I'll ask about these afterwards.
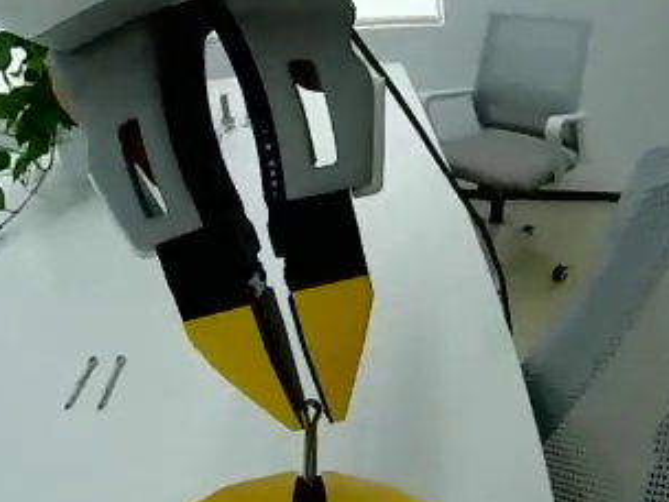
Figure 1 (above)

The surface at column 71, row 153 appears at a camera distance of 641 millimetres.
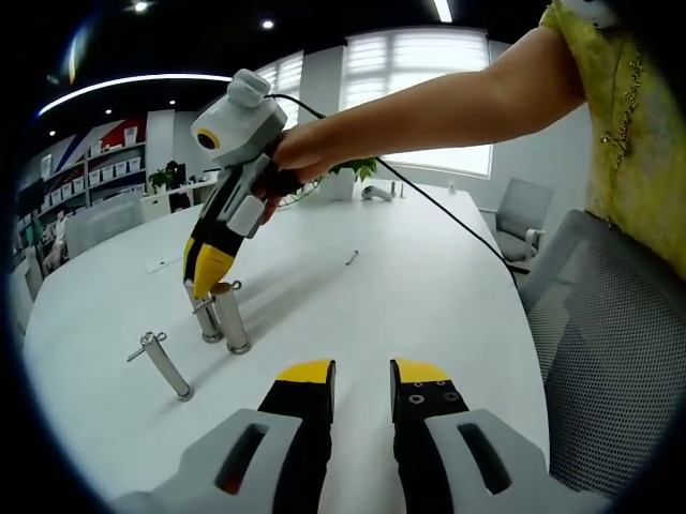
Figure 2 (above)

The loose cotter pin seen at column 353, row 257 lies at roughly 372 millimetres from the camera.
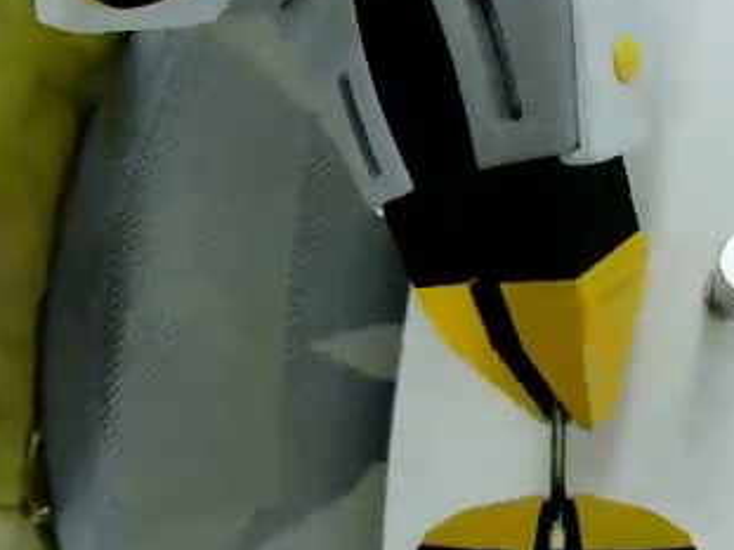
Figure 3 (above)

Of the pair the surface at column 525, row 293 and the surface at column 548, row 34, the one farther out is the surface at column 525, row 293.
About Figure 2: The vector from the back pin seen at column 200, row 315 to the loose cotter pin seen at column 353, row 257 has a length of 252 millimetres.
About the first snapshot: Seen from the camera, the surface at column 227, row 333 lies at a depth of 125 millimetres.
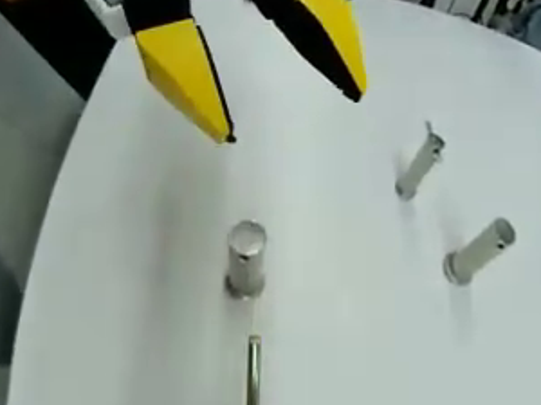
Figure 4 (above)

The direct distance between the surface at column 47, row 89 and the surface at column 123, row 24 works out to 270 millimetres.
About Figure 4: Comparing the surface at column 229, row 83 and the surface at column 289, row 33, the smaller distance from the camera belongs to the surface at column 289, row 33.
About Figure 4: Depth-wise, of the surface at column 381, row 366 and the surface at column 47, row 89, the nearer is the surface at column 381, row 366.
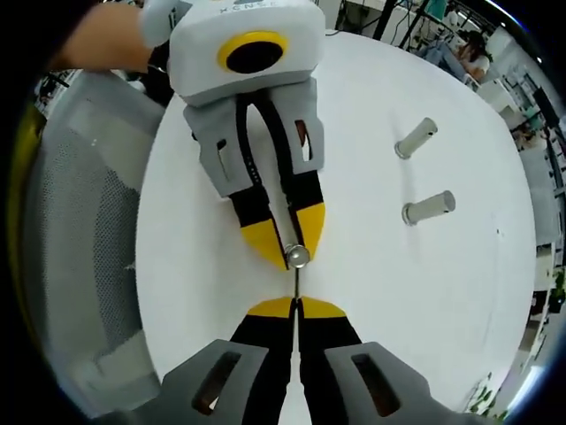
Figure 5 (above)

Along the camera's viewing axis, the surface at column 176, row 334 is 143 millimetres out.
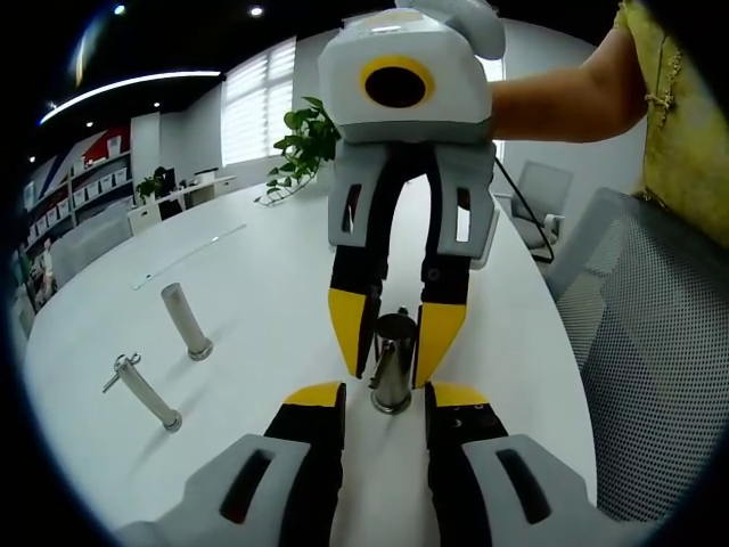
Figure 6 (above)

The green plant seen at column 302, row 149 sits 660 millimetres from the camera.
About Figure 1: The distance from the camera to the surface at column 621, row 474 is 179 millimetres.
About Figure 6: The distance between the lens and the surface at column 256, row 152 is 2758 millimetres.
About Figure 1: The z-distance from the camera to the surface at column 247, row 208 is 532 millimetres.
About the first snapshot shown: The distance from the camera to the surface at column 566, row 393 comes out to 244 millimetres.
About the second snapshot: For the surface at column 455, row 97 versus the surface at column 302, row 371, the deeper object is the surface at column 455, row 97.
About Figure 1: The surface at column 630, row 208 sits 210 millimetres from the camera.
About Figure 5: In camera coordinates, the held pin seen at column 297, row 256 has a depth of 109 millimetres.
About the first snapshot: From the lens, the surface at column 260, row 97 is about 109 millimetres away.
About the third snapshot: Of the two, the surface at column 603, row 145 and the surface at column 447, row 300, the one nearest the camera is the surface at column 603, row 145.
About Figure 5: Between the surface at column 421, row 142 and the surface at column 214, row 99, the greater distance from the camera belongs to the surface at column 421, row 142.
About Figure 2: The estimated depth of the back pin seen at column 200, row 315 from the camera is 167 millimetres.
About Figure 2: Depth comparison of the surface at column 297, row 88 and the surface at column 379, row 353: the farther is the surface at column 297, row 88.
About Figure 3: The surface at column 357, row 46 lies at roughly 103 millimetres from the camera.
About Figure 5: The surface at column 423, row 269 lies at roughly 172 millimetres from the camera.
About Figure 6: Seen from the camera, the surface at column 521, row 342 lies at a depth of 178 millimetres.
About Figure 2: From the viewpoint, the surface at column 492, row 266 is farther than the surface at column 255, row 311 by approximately 130 millimetres.
